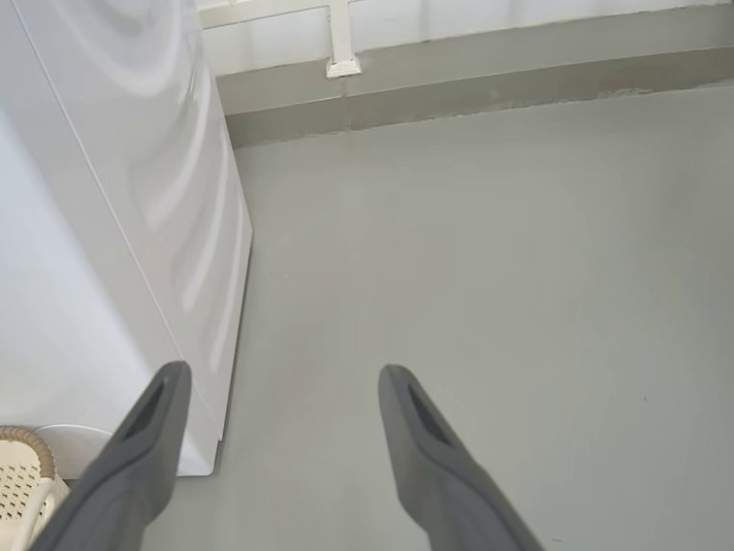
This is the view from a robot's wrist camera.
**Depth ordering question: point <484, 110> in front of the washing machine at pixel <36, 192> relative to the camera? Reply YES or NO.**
NO.

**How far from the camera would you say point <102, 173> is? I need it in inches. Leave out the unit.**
10.2

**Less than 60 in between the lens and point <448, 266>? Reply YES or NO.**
YES.

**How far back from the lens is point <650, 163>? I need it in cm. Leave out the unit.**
73.3

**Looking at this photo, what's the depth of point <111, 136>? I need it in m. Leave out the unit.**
0.272

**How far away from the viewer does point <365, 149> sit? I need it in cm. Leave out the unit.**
84.0

